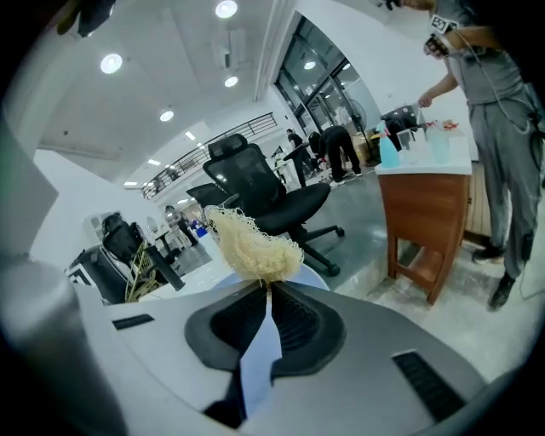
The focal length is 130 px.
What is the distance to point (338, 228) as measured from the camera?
3.014 feet

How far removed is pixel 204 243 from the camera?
13.09 inches

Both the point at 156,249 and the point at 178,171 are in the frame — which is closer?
the point at 156,249

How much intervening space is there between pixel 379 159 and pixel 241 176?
2651mm

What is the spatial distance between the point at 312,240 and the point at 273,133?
5290mm

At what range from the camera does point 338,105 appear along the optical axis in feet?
8.301

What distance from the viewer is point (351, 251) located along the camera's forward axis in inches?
29.74

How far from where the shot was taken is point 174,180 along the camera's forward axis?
4.553 m

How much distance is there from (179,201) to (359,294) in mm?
6223

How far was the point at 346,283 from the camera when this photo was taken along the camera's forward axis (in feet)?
1.935

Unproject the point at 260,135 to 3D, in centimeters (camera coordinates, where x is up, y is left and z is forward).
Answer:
(333.0, 51.2, 475.2)

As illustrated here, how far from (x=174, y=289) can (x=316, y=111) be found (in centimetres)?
494.4

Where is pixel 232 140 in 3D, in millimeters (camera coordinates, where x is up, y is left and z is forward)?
(630, 330, 951)

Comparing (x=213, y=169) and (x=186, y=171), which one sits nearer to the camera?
(x=213, y=169)

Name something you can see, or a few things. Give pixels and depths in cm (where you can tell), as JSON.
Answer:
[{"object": "office chair", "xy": [264, 200], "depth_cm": 98.7}, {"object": "sponge", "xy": [251, 248]}, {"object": "wooden table", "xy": [426, 213]}]

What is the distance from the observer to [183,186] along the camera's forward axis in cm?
459.8

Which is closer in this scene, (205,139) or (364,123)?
(364,123)

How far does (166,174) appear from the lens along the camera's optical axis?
439.9 cm
